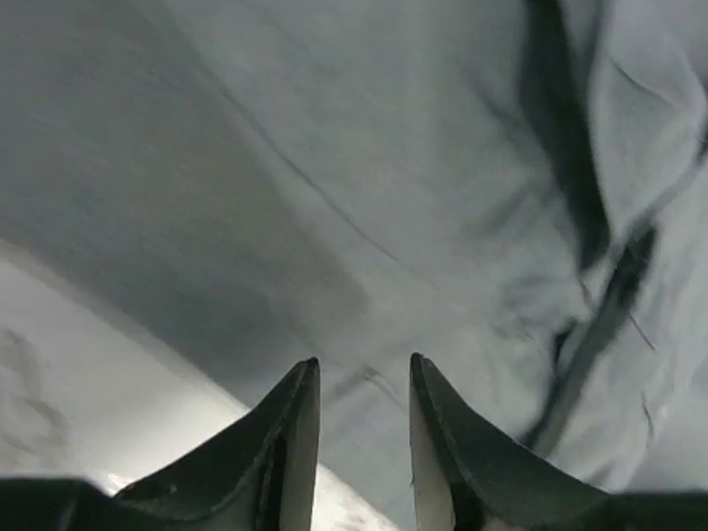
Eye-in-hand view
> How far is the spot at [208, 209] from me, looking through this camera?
Somewhere near 5.5in.
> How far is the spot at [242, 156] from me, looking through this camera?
Somewhere near 5.6in.
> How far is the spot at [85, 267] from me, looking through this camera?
Somewhere near 4.9in.
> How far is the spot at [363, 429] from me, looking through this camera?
Somewhere near 7.9in.
